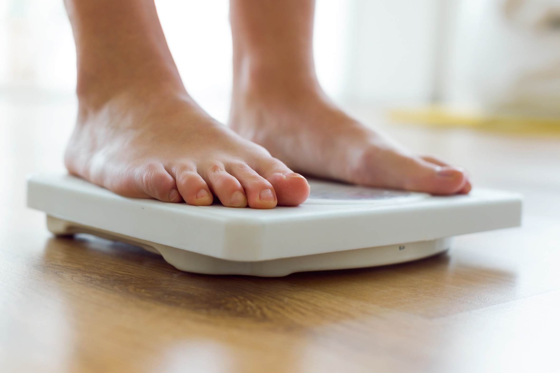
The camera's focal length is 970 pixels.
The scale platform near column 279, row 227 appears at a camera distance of 60.7 centimeters.
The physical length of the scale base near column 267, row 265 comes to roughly 26.8 centimeters.
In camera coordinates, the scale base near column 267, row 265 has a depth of 63.8 centimeters.
